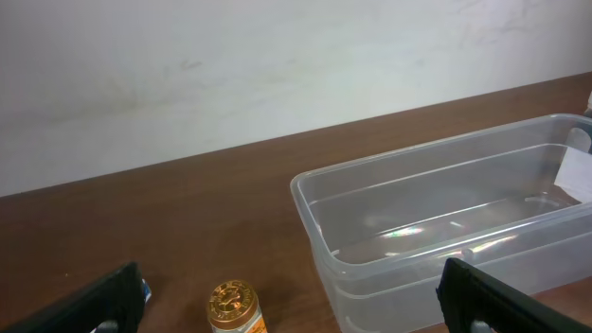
Input: Depth to the spot at [283, 268], please. Answer in centimeters. Digits only.
Output: 32.7
Input: Pick the nearer of the spot at [135, 289] and the spot at [133, 76].
Output: spot at [135, 289]
Input: Is the gap between the camera and the spot at [442, 324] smaller than 50 cm? Reply YES or NO.
Output: YES.
Input: how far away is the spot at [547, 312] from the camera in this shot
Answer in centimeters. Digits only.
Output: 6.2
Input: How far does the camera sit from the spot at [447, 84] (centimeters)? Digits only.
Output: 67.2
Input: What's the camera's distance to the spot at [446, 98] (centimeters)? Digits only.
Output: 68.7
